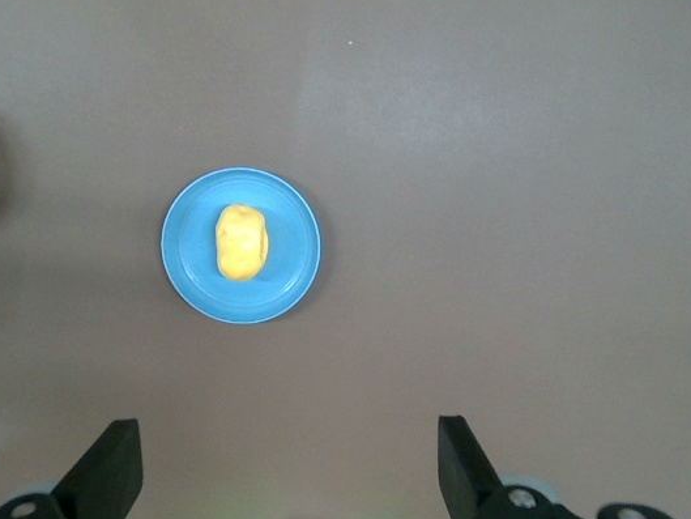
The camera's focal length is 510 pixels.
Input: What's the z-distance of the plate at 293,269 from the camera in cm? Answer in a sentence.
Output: The camera is 65.4 cm from the plate at 293,269.
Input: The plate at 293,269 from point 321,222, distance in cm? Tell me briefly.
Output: About 7.1 cm apart.
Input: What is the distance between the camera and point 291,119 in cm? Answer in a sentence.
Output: It's roughly 62.4 cm from the lens.
